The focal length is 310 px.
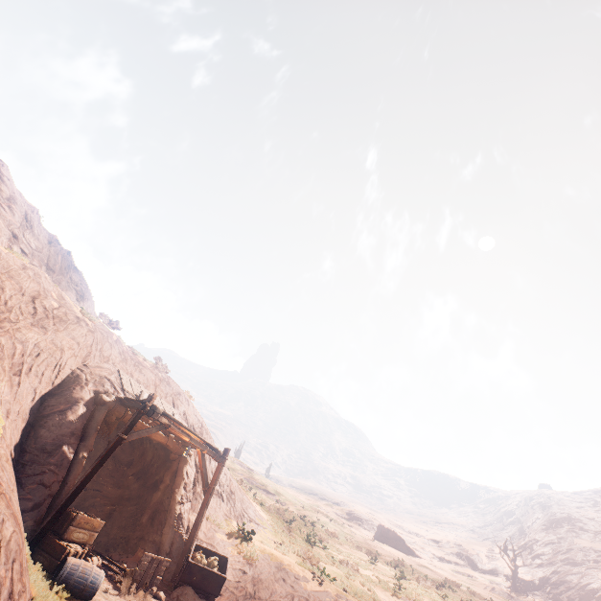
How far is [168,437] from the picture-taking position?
45.1 feet

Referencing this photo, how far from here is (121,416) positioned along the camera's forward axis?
1212 cm

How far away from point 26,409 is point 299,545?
51.7ft

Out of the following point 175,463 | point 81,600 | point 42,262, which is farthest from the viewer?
point 42,262

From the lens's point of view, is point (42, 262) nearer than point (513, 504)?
Yes

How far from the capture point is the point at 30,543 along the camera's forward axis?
7888 mm

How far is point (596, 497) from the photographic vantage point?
219 ft

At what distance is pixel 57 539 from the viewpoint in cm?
827

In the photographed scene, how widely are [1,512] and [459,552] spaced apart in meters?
71.9

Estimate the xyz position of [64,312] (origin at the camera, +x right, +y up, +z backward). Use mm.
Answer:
(-10141, -565, -13196)

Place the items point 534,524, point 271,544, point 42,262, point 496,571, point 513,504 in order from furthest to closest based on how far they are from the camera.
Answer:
point 513,504 > point 534,524 > point 496,571 > point 42,262 > point 271,544

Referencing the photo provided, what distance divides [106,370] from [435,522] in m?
88.9

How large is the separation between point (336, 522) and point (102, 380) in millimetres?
46325

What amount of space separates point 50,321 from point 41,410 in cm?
366

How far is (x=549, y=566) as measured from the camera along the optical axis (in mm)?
46912

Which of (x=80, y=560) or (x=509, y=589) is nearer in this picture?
(x=80, y=560)

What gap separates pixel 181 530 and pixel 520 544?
250ft

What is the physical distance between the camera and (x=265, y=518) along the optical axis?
1829 cm

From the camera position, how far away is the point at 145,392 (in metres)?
13.6

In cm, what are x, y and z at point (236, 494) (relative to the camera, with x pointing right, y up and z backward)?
(-367, -1108, -1738)

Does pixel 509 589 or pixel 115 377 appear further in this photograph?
pixel 509 589

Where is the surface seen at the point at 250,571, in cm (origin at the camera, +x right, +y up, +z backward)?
(-196, -1066, -1192)

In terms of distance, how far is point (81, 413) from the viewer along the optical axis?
10822 millimetres
